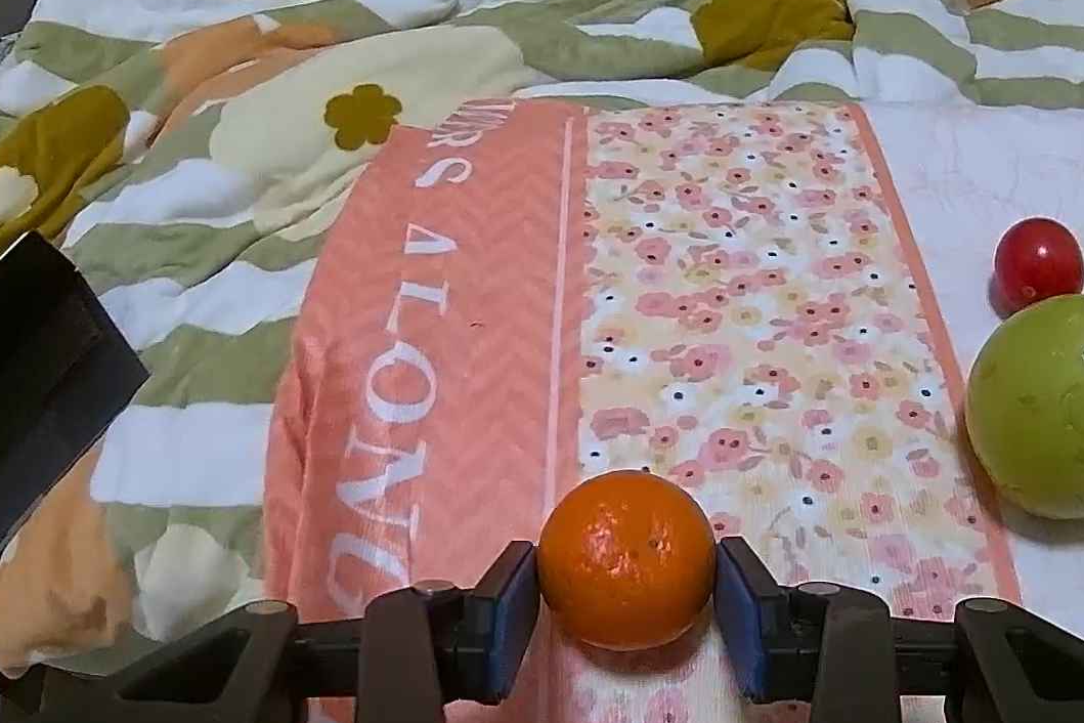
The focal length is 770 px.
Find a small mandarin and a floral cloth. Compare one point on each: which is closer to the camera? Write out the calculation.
Small mandarin: pixel (629, 559), depth ≈ 13.8 cm
Floral cloth: pixel (765, 329), depth ≈ 22.0 cm
Depths: 13.8 < 22.0
Closer to the camera: small mandarin
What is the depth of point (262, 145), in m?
0.565
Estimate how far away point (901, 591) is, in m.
0.171
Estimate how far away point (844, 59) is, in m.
0.548
